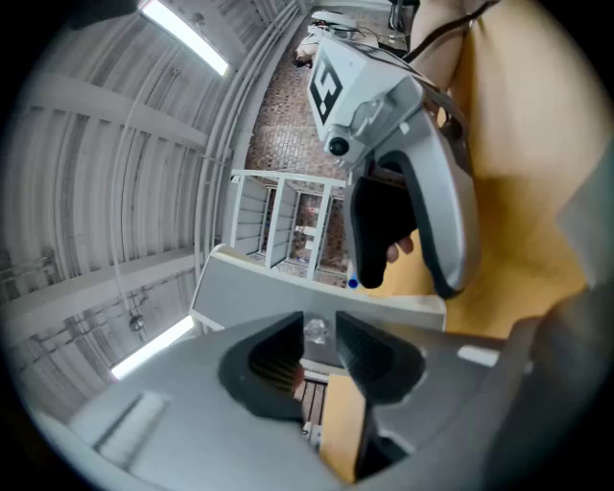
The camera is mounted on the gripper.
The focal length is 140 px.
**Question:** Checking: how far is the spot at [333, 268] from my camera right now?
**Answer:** 1.97 meters.

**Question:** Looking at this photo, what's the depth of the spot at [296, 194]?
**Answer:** 1.85 meters.

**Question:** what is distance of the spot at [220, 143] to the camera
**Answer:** 1.63 meters.

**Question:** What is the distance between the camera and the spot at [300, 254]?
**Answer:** 2.06 meters.

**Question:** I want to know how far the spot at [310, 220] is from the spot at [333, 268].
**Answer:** 0.74 meters.

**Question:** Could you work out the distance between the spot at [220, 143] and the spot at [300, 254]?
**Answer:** 2.03 meters.

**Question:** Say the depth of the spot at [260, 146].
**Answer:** 1.90 meters.

